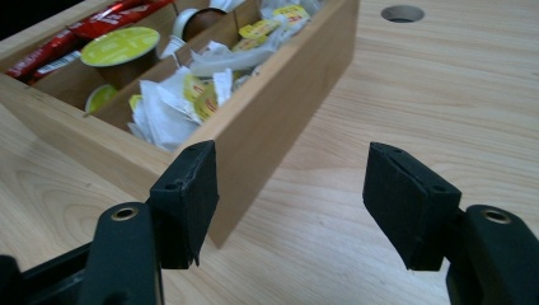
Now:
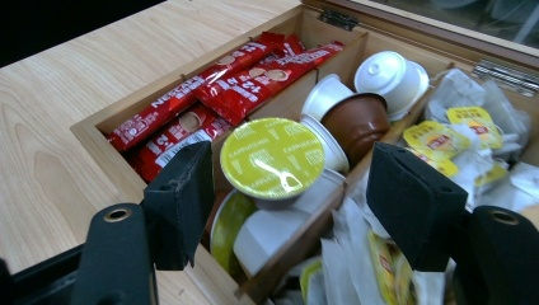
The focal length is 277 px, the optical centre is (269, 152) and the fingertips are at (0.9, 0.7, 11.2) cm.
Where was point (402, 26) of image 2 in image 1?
out of view
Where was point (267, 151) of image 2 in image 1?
[115, 43]
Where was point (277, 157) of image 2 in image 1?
[121, 44]
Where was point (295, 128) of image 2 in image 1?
[140, 30]
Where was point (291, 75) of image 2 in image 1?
[150, 7]
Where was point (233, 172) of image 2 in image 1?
[88, 58]
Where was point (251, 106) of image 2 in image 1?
[113, 27]
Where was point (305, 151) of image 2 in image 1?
[143, 38]
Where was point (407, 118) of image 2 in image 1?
[234, 16]
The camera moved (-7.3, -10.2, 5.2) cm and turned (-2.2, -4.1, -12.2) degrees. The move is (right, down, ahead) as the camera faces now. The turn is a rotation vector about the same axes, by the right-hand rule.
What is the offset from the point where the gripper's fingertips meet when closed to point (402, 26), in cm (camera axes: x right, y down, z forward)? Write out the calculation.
Match in image 1: out of view, so can't triangulate
Estimated depth: about 20.8 cm
Right of the camera: about 10.1 cm
Down from the camera: about -9.6 cm
Offset = (right, down, depth) - fingertips = (10.1, -9.6, 20.8) - (0.9, 0.7, 11.2) = (9.2, -10.3, 9.6) cm
Between the fingers? no
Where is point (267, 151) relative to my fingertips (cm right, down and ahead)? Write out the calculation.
Match in image 1: (115, 43)
Lens distortion: small
With the camera's turn undone = (115, 43) rotated by (2.2, 4.1, 12.2) degrees = (164, 7)
Parallax in y = 7 - 151 = -144 px
Pixels from centre = 7 - 152 = -145 px
Depth = (focal length * move down - pixels from centre * move ahead) / parallax = (277 * (-10.2) - (-145) * 5.2) / (-144) = (-2825.4 - (-754)) / (-144) = -2071.4 / (-144) = 14.4 cm
Right of the camera = (x - centre x) * depth / focal length = (267 - 269) * 14.4 / 277 = -0.1 cm
Down from the camera = (y - centre y) * depth / focal length = (151 - 152) * 14.4 / 277 = -0.1 cm
Offset = (right, down, depth) - fingertips = (-0.1, -0.1, 14.4) - (0.9, 0.7, 11.2) = (-1.0, -0.8, 3.2) cm
Between the fingers? no
